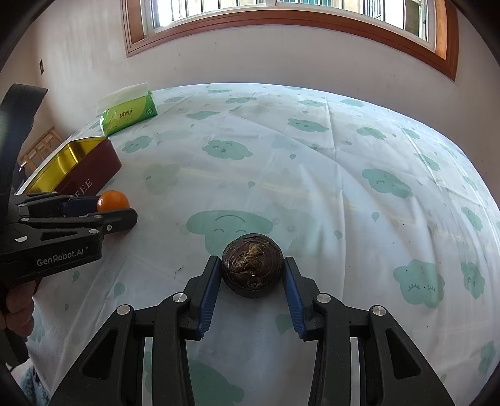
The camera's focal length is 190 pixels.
The dark brown wrinkled round fruit located at [252, 265]: how wide? Reply in plain English. -> Something like 3.7 cm.
What's the camera's distance to the dark brown wrinkled round fruit located at [252, 265]? Reply in plain English. -> The dark brown wrinkled round fruit located at [252, 265] sits about 10.5 cm away.
